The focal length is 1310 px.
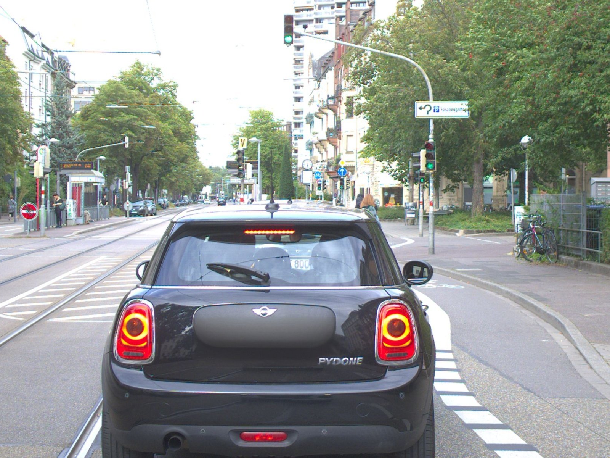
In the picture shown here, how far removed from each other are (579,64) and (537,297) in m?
4.55

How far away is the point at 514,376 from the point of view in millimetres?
11304

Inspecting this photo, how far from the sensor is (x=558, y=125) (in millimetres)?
21801

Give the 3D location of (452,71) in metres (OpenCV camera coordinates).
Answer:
(6.28, -6.65, 55.60)

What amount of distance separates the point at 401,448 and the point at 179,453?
41.7 inches

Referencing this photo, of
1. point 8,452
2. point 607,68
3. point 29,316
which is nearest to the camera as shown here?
point 8,452

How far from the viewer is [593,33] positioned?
21.5 metres

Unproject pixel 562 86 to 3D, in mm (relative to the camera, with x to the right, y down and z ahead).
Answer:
(4250, -2330, 21593)

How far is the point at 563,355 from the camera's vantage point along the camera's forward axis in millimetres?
12913

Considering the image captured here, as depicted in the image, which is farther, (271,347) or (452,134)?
(452,134)

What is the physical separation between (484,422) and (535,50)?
54.1 ft

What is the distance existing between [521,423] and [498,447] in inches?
33.9

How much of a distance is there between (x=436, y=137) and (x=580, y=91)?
40.3 m

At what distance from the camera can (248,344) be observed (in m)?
6.27

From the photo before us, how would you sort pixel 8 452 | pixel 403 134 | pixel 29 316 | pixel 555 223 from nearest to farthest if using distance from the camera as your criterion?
pixel 8 452
pixel 29 316
pixel 555 223
pixel 403 134

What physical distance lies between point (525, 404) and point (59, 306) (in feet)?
32.2

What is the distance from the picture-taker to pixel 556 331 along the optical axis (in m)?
15.1

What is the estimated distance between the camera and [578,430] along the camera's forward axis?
28.6 ft

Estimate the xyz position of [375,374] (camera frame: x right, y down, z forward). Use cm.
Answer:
(34, 69, 626)

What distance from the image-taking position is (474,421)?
9.00 m

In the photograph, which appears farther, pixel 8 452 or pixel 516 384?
pixel 516 384

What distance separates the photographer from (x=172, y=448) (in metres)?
6.64

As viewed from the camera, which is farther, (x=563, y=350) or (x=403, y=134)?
(x=403, y=134)
